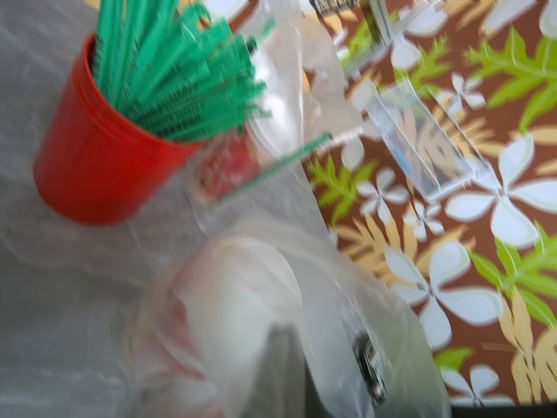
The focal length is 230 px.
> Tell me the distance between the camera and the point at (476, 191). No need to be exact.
around 57 centimeters
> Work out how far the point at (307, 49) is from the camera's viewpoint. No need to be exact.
around 32 centimeters
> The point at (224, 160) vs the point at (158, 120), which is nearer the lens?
the point at (158, 120)
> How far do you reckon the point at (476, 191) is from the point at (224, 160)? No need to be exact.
around 61 centimeters
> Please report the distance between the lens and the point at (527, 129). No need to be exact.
around 52 centimeters
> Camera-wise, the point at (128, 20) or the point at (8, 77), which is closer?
the point at (128, 20)
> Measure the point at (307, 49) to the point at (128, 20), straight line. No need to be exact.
around 21 centimeters
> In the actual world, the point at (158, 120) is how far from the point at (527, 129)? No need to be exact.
around 74 centimeters
